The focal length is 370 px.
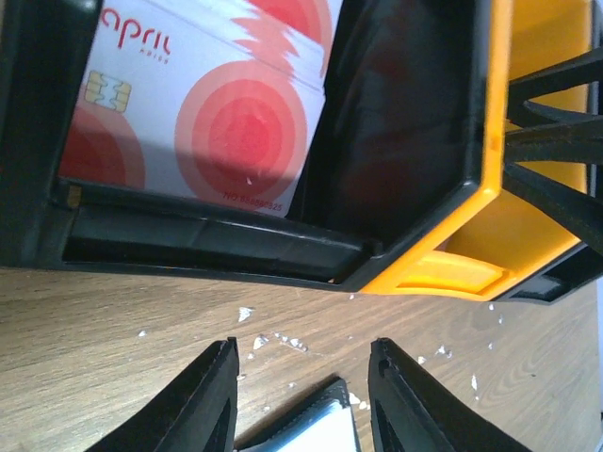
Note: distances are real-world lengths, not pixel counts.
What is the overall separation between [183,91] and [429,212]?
0.090m

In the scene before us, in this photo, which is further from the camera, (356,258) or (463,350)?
(463,350)

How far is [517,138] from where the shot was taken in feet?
0.475

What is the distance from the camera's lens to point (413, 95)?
0.453 feet

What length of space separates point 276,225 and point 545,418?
16.80 inches

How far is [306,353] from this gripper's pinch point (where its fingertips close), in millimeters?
84

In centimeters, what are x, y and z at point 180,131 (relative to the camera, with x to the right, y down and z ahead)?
(-4.0, -3.3, 12.3)

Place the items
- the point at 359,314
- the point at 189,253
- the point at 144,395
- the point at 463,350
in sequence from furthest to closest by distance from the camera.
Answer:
the point at 463,350 > the point at 359,314 > the point at 144,395 > the point at 189,253

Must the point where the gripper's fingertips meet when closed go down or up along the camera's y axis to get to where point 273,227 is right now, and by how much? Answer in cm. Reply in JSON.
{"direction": "up", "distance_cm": 3.5}

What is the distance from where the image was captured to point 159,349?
13.1cm

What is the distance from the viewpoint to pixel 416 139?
132 millimetres

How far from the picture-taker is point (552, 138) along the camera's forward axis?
135 mm

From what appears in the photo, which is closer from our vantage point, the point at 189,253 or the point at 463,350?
the point at 189,253

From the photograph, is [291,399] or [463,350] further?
[463,350]

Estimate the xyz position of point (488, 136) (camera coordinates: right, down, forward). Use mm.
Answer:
(62, -31, 120)

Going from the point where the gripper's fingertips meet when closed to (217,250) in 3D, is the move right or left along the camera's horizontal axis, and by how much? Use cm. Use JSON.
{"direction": "left", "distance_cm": 2.5}

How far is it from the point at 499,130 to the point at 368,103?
5.4 cm

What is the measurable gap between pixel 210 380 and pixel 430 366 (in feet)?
0.675

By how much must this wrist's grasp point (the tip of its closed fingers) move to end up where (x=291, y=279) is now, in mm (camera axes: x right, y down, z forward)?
(-4, -17, 32)

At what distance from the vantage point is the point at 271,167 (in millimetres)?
148

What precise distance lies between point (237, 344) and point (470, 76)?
0.131 m

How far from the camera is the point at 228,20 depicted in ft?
0.405

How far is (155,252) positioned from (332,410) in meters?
0.120

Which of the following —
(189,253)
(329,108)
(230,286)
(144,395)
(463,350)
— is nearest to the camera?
(189,253)

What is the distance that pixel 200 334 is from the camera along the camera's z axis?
5.56 inches

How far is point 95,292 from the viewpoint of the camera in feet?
0.389

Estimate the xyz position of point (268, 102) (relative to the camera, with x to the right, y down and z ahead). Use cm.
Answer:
(-1.2, -4.8, 13.8)
